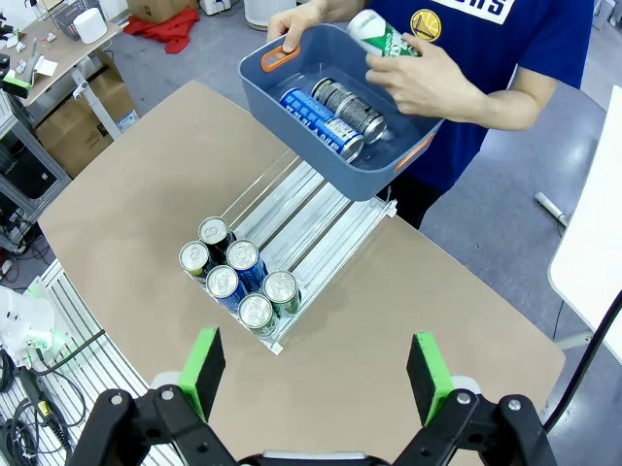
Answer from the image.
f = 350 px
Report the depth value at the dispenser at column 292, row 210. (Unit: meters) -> Approximately 0.722 meters
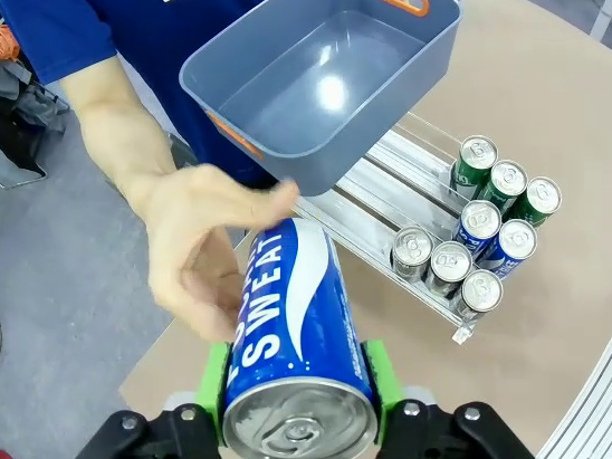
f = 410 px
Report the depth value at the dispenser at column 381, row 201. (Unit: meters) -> Approximately 0.643 meters
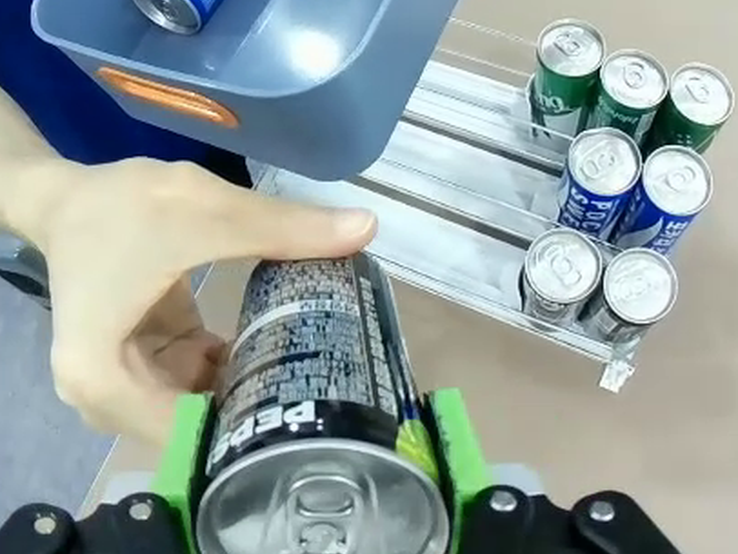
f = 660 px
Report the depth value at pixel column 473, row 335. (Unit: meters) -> Approximately 0.554 meters
